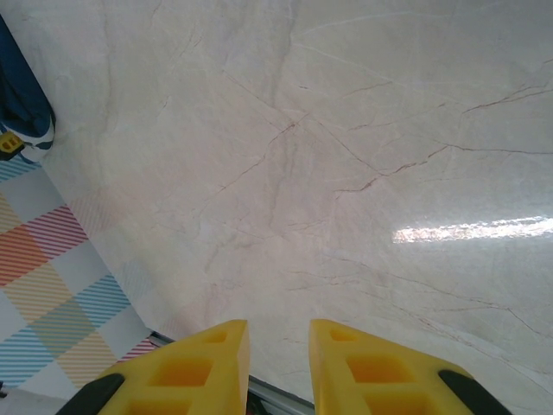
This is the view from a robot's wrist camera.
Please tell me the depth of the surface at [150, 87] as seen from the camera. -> Depth: 26.8 centimetres.
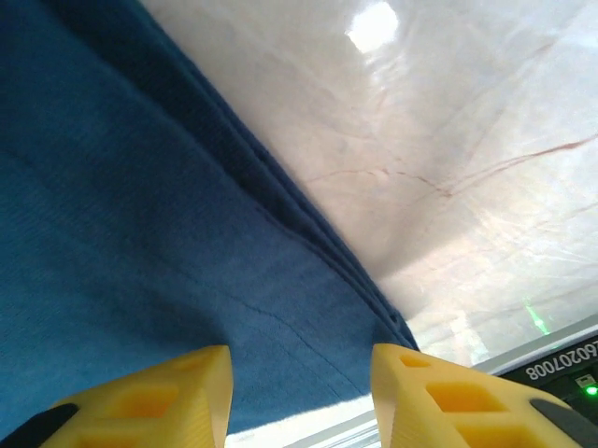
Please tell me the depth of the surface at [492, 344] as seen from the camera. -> Depth: 15.2 centimetres.
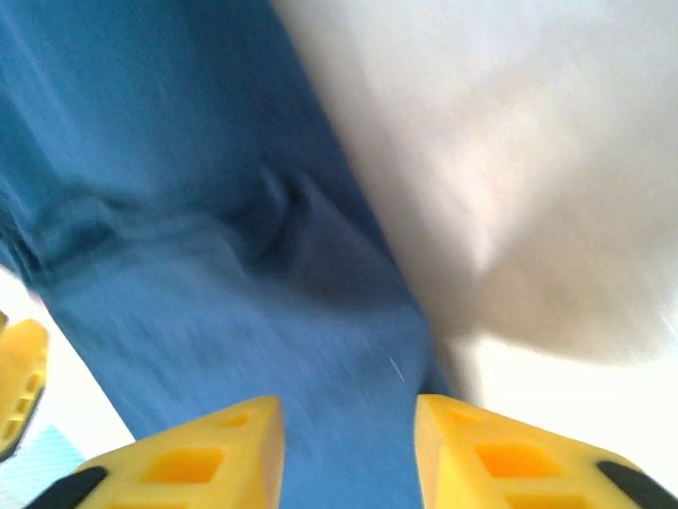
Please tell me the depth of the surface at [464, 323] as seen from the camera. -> Depth: 9.7 centimetres.
